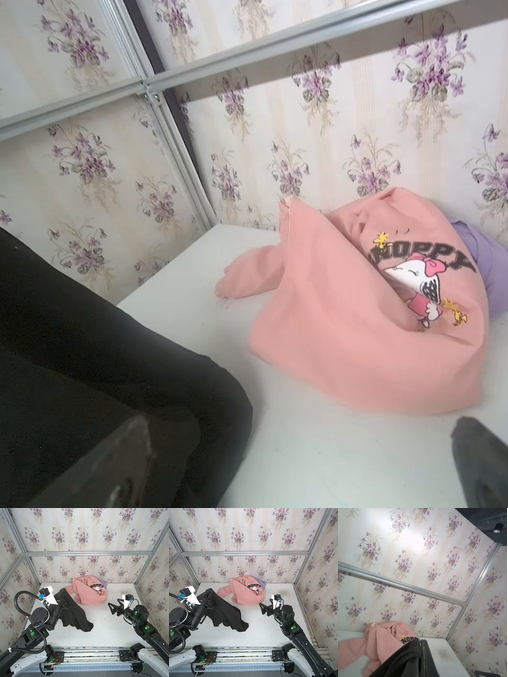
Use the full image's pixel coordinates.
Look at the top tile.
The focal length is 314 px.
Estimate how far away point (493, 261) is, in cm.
44.5
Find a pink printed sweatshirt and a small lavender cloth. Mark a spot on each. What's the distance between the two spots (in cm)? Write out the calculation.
Pink printed sweatshirt: pixel (353, 354), depth ≈ 37.9 cm
Small lavender cloth: pixel (493, 276), depth ≈ 44.0 cm
Gap across the image ≈ 22.3 cm
Depth gap = 44.0 - 37.9 = 6.1 cm
Total distance = √(gap across the image² + depth gap²) = √(22.3² + 6.1²) = 23.1 cm
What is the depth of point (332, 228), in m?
0.500
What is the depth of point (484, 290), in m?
0.364
